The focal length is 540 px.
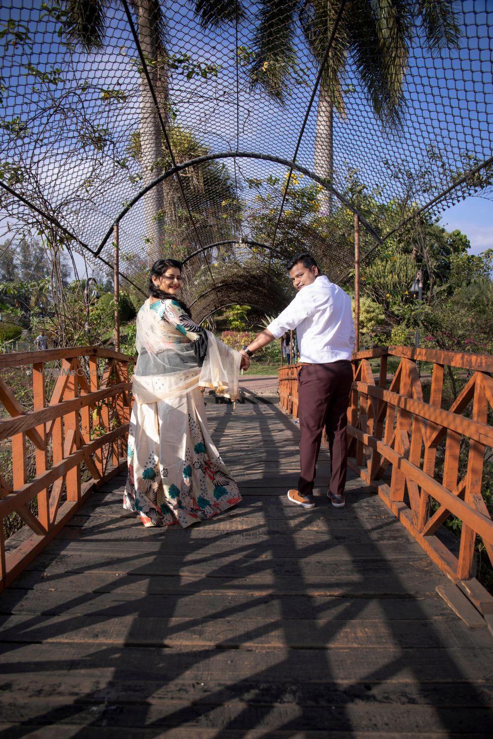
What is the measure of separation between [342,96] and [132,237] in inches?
125

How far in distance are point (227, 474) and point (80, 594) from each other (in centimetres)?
135

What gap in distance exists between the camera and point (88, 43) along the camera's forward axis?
3.81 meters

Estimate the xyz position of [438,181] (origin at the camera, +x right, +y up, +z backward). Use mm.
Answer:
(1534, 1507, -4332)

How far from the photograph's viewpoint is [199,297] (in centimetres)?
1401

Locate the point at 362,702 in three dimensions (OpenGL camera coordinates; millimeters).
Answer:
(346, -992, -1615)

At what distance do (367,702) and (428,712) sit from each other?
0.57ft

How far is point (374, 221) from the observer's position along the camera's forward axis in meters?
5.84

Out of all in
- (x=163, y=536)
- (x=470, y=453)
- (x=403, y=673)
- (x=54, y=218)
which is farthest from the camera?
(x=54, y=218)

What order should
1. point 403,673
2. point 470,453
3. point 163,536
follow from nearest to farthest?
point 403,673
point 470,453
point 163,536

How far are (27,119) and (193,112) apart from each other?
6.01ft

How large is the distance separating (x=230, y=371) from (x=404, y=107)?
263cm

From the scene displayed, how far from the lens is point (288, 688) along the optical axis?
5.45 ft

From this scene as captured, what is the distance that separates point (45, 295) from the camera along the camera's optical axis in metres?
4.78

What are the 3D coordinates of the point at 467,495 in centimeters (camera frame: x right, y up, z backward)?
(90, -51, -221)

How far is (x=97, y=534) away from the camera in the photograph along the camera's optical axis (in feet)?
9.64

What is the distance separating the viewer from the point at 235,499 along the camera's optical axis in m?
3.41

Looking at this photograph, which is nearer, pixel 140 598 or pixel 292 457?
pixel 140 598

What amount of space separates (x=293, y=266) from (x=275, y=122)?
2.57 metres

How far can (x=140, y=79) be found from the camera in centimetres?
440

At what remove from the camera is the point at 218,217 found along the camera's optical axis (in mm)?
8352

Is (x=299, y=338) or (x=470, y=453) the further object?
(x=299, y=338)
